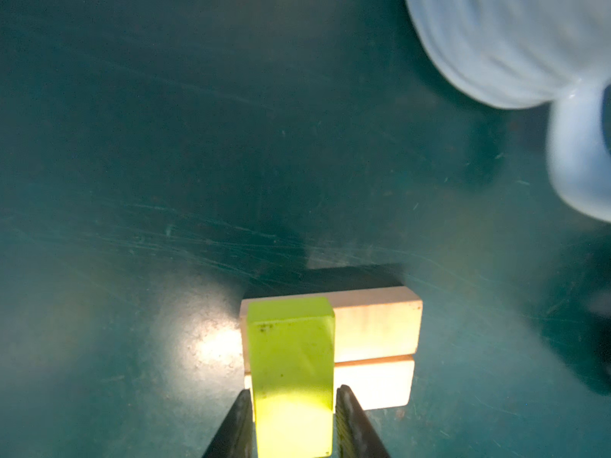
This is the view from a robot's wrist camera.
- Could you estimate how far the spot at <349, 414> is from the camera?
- 7.4 cm
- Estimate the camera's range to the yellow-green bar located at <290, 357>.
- 7.9 cm
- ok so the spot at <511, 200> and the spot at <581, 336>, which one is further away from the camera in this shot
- The spot at <581, 336>
